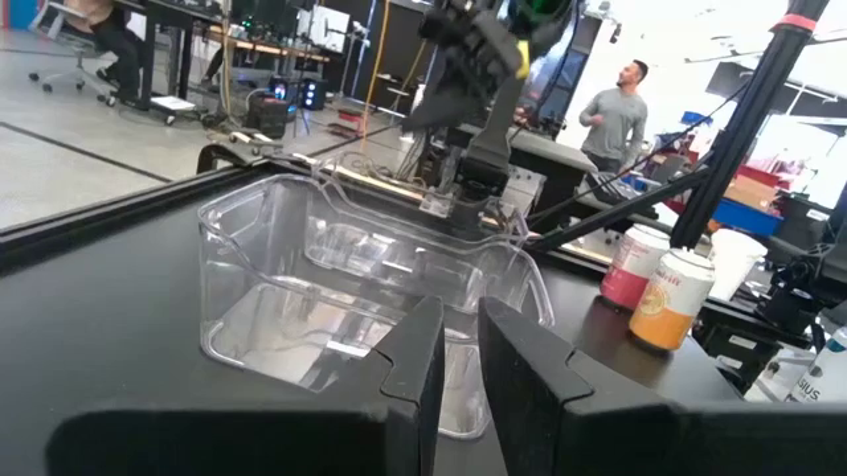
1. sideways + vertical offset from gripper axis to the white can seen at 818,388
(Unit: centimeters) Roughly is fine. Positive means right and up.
+29, -16
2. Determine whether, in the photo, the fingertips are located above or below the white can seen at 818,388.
above
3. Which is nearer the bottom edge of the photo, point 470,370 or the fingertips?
point 470,370
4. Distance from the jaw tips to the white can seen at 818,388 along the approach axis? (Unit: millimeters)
174
